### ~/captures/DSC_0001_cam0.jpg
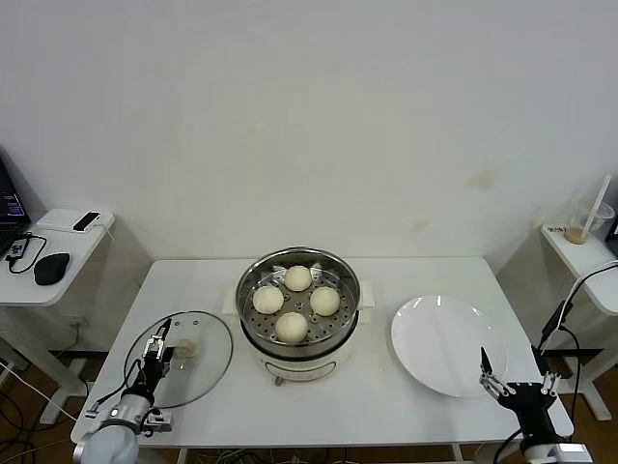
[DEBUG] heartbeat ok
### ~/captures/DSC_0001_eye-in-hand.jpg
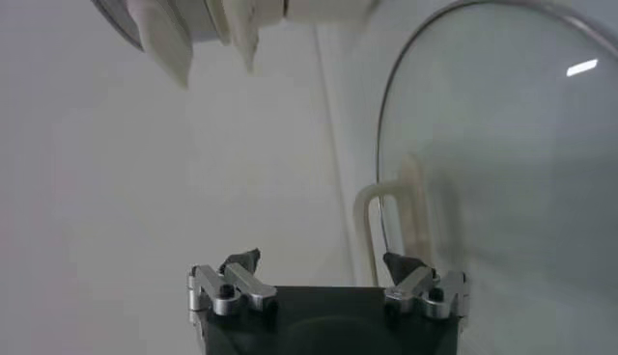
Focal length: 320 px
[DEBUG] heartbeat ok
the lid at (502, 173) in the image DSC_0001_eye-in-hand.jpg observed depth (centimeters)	17
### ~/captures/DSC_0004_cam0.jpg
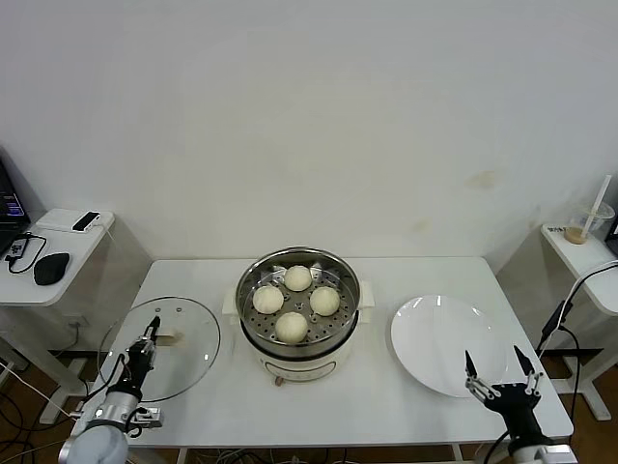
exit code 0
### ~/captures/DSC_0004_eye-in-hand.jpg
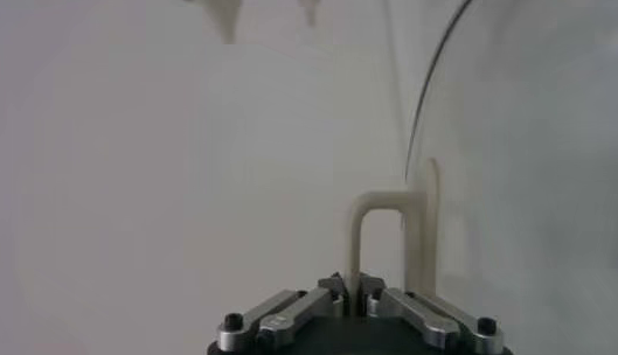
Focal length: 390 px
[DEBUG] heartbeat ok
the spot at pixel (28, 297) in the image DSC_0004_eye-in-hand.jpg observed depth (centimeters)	60
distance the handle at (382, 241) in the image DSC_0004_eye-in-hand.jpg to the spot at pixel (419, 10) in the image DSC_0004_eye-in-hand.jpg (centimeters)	32
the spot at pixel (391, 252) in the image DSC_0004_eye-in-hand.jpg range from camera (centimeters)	57
